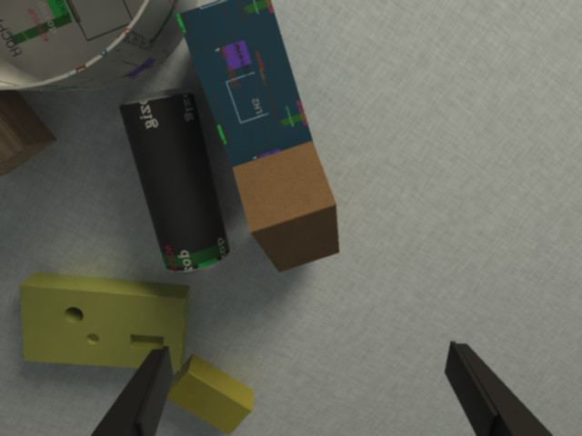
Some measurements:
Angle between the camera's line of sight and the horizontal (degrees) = 73
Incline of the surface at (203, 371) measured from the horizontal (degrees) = 90
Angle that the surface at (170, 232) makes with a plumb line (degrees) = 70
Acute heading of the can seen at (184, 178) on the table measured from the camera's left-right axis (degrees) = 80
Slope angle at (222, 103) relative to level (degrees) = 0
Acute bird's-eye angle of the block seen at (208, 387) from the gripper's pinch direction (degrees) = 40
